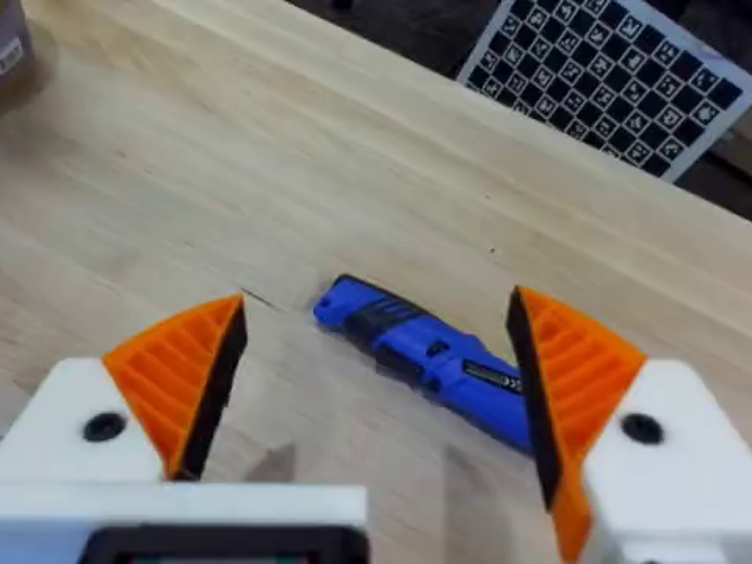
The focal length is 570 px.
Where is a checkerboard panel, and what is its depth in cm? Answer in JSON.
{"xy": [602, 79], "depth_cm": 140.9}
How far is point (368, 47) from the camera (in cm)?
59.7
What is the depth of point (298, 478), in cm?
37.5
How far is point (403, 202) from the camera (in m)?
0.502
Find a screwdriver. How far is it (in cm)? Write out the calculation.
Position in the image: (420, 356)
Endpoints: (416, 389), (453, 327)
Size in pixels = √((453 - 416)² + (389 - 327)²) = 72 px
Real size ≈ 5.2 cm
Depth = focal length × real size / size in pixels = 570 × 5.2 / 72 = 41.2 cm
